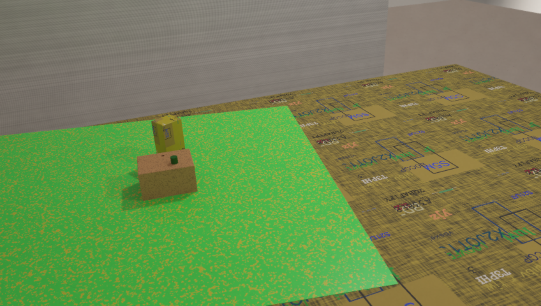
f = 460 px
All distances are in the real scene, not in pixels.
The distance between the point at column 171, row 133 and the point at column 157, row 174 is 8.2 cm.
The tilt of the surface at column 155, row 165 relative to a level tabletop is 0 degrees.
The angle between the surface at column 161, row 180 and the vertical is 0 degrees.
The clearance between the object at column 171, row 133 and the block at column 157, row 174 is 2.4 cm.
